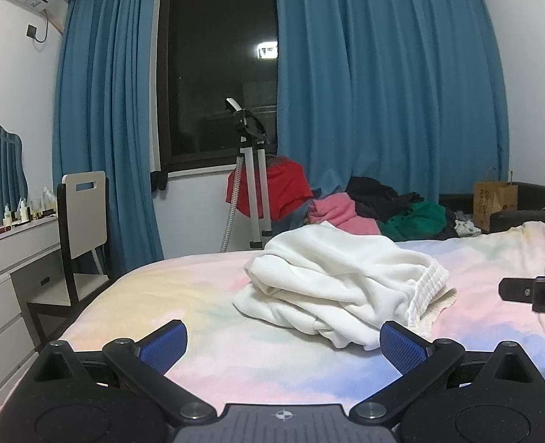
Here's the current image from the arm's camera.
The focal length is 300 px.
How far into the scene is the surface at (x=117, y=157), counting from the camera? 1.635 meters.
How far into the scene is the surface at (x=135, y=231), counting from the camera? 1.732 meters.
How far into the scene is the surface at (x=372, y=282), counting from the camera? 0.382 meters.
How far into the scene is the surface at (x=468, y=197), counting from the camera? 1.635 meters.
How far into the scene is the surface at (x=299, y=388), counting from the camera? 0.286 meters.
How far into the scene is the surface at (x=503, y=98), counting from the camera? 1.528 meters.
